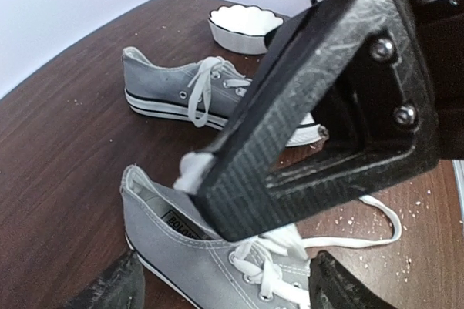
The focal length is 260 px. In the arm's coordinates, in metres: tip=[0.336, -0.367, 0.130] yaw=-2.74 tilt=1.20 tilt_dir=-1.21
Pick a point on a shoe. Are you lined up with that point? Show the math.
Shoe: pixel (200, 92)
Spot straight below the gripper: (227, 266)
Error right in the image ≈ -0.021 m
Error up in the image ≈ 0.181 m
Image right, in the arm's axes = (cos(yaw), sin(yaw)) = (cos(-2.74), sin(-2.74)) = (-0.920, -0.391)
Image up, in the arm's axes = (-sin(yaw), cos(yaw)) = (0.391, -0.920)
Move = error right × image right + error up × image up = -0.021 × (-0.920, -0.391) + 0.181 × (0.391, -0.920) = (0.090, -0.158) m
New position = tip + move = (0.336, -0.367) + (0.090, -0.158) = (0.426, -0.525) m
Length of the move = √(0.090² + (-0.158)²) = 0.182 m
Lined up (within 0.02 m)? 0.182 ≥ 0.02, so no
